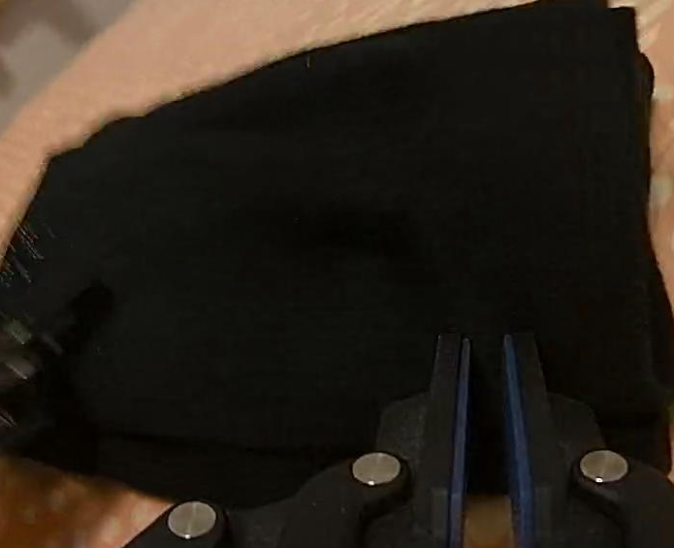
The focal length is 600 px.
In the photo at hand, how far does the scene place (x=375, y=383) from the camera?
0.124m

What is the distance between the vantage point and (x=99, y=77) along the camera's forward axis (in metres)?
0.472

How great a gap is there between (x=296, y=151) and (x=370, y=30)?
14.4cm

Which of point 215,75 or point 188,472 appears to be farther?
point 215,75

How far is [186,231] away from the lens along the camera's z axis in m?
0.182

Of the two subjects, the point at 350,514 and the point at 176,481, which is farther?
the point at 176,481

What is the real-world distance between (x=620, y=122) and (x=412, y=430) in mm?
81

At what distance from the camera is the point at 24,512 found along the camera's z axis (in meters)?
0.203

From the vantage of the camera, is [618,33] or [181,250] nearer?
[618,33]

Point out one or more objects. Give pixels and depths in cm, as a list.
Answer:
- pants (356, 245): 14.1 cm

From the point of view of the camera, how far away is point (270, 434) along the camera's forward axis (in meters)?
0.134

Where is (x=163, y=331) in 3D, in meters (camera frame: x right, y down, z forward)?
(-0.051, 0.017, 0.168)

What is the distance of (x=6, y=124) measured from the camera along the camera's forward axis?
125.5 cm

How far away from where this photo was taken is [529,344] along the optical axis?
0.334 feet

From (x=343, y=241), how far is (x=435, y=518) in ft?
0.266

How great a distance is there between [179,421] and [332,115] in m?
0.093

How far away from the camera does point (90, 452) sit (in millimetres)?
177

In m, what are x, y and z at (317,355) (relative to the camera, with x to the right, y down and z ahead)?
(-0.005, 0.018, 0.135)
